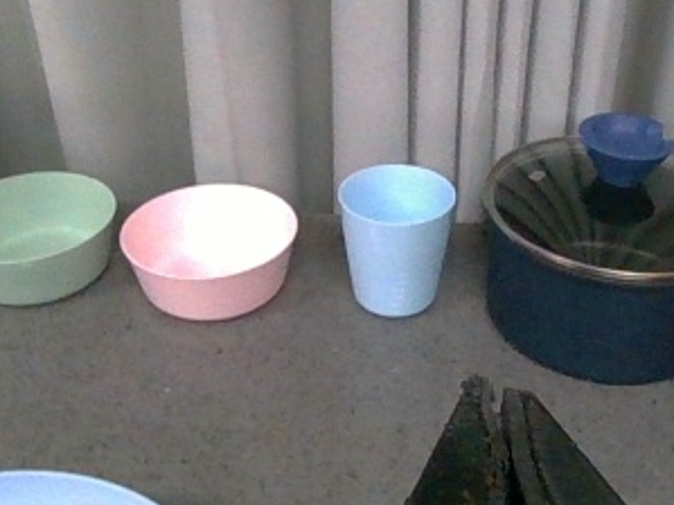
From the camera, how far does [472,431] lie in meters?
0.089

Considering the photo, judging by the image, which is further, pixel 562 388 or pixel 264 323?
pixel 264 323

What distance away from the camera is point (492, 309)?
1.917 feet

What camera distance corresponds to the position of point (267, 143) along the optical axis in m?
0.690

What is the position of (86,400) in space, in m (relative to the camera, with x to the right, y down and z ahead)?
(-0.146, 0.086, 0.543)

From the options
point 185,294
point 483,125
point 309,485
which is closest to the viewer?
point 309,485

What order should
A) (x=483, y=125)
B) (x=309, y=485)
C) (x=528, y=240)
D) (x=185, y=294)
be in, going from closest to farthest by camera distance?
1. (x=309, y=485)
2. (x=528, y=240)
3. (x=185, y=294)
4. (x=483, y=125)

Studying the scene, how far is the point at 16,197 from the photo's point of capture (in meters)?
0.689

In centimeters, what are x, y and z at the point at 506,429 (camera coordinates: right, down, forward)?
(1.7, 1.8, 8.9)

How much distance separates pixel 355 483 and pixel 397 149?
0.924 ft

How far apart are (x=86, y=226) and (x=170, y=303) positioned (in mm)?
132

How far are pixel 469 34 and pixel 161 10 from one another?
0.231m

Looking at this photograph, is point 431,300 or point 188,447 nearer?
point 188,447

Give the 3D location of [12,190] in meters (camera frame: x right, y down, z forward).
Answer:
(-0.241, -0.047, 0.688)

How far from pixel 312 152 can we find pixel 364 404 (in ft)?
0.825

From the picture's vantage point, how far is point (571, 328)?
1.713 feet

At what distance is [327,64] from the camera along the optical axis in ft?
2.189

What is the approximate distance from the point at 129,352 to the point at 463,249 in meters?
0.247

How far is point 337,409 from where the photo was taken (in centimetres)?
52.8

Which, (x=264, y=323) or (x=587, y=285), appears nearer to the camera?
(x=587, y=285)

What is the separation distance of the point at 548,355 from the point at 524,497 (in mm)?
481

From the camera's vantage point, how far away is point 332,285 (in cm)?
62.9

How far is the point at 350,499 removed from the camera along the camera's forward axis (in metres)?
0.472
